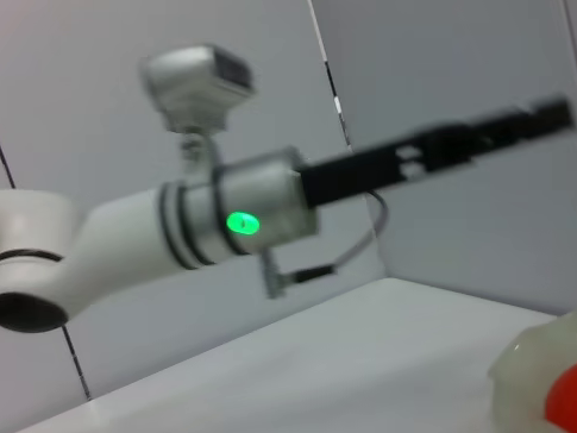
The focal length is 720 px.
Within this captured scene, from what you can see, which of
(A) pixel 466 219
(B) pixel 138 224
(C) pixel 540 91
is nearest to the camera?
(B) pixel 138 224

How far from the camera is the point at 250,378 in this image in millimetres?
744

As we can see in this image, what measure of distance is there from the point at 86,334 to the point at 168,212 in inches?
16.58

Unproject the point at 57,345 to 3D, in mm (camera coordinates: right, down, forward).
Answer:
(-256, 143, 814)

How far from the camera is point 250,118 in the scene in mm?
894

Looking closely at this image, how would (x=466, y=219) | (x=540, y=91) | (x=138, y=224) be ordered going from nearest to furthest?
(x=138, y=224) < (x=540, y=91) < (x=466, y=219)

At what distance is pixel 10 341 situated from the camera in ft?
2.606

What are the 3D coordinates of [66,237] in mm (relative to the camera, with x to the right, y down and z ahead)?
(-147, 14, 484)

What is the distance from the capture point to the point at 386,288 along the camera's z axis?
921 millimetres

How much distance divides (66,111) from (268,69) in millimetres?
249

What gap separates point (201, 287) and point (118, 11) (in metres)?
0.335

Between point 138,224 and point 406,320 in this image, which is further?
point 406,320

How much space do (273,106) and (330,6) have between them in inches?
5.51

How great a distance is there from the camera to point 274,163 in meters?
0.445

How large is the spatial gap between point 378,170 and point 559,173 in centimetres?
25.6

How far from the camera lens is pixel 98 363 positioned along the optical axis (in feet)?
2.730

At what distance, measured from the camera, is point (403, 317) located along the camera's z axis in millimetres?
796

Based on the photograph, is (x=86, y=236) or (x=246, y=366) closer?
(x=86, y=236)

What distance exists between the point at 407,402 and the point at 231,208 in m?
0.255

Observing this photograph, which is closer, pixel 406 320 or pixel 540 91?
pixel 540 91

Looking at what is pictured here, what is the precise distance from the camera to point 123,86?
0.832m

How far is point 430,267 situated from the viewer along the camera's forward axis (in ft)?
2.834

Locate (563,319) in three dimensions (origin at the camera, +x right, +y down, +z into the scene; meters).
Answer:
(0.201, 0.075, 0.526)
